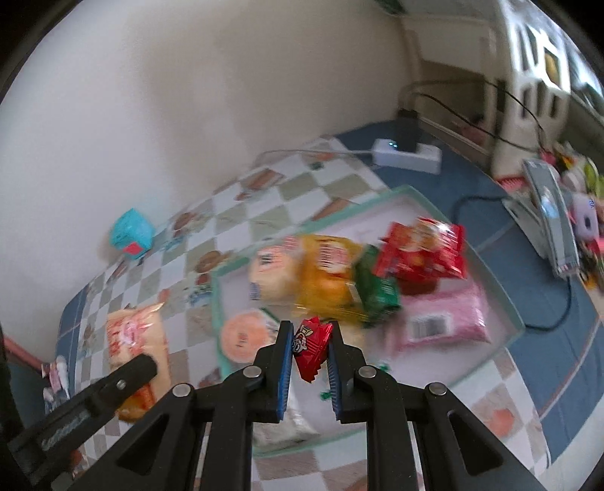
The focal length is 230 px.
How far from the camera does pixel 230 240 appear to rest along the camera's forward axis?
1.178 ft

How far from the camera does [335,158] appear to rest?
403mm

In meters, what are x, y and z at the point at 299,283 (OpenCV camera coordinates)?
(-0.006, 0.016, 0.220)

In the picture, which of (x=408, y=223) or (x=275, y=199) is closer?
(x=408, y=223)

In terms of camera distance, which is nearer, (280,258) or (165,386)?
(165,386)

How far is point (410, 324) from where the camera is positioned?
18.0 cm

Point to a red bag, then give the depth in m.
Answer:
(422, 253), 0.185 m

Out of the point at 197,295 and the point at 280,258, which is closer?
the point at 280,258

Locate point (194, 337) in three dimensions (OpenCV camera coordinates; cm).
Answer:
(-15.0, 9.5, 27.8)

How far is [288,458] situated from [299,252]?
220mm

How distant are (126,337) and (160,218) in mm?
439

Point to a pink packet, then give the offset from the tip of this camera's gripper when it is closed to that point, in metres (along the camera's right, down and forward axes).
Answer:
(441, 321), offset (0.114, 0.010, 0.040)

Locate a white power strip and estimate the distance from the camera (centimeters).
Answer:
[408, 155], 31.9 centimeters

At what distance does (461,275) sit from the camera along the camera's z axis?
0.522 ft

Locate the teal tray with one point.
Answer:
(506, 302)

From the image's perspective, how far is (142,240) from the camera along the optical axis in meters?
0.414

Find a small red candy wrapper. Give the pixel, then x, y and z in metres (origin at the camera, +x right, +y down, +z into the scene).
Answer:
(311, 349), at (0.002, 0.039, 0.105)

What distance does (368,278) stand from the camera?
0.210 metres

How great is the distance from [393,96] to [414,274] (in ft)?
1.587

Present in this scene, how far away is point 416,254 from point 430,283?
0.041m

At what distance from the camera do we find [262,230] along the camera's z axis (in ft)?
1.143

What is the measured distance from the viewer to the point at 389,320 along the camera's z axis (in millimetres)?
202

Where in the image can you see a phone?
(551, 223)
